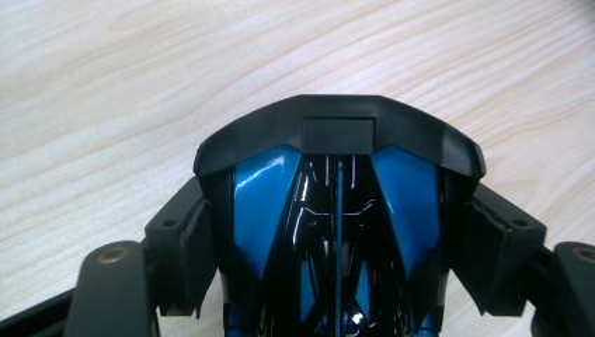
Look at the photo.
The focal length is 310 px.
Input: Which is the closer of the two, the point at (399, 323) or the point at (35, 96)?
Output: The closer one is the point at (399, 323).
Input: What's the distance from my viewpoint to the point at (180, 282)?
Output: 0.063 m, roughly.
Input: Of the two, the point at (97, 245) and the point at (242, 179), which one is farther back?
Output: The more distant is the point at (97, 245).
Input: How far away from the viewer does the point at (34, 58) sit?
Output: I'd say 0.155 m.
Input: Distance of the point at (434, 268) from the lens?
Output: I'd say 0.073 m.
